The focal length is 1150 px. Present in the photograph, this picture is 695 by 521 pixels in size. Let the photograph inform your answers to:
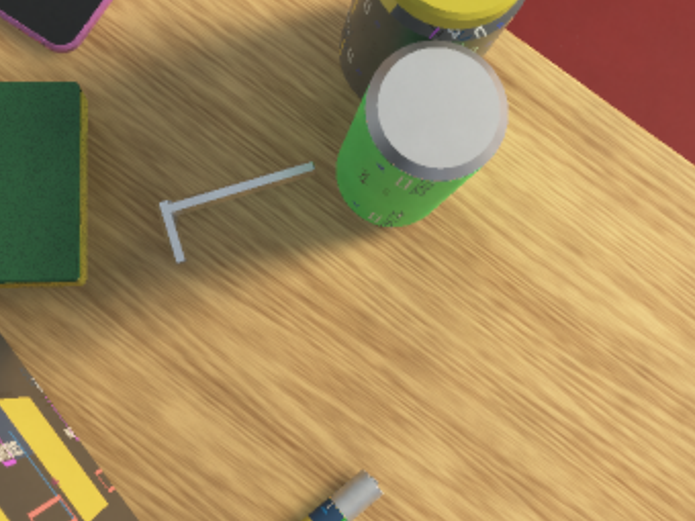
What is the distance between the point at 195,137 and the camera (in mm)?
540

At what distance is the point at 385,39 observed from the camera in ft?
1.47

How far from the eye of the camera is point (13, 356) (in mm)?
510

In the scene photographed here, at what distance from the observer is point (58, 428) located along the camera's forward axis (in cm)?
49.1

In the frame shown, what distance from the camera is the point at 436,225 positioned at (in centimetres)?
54.7

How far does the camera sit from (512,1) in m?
0.41

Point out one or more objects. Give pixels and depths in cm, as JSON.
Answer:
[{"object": "sponge", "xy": [15, 184], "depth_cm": 50.1}, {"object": "hex key", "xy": [221, 195], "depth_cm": 53.2}]
